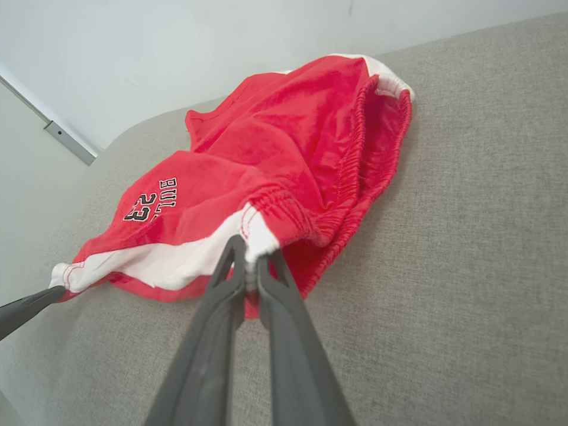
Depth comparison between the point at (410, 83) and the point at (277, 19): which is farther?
The point at (277, 19)
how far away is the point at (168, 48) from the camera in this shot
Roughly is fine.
59 cm
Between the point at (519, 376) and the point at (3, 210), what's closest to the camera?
The point at (519, 376)
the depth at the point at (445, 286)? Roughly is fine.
14 cm
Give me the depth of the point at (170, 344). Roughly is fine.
19 cm
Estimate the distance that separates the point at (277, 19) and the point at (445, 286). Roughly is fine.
50 cm
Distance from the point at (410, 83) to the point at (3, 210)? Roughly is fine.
114 cm
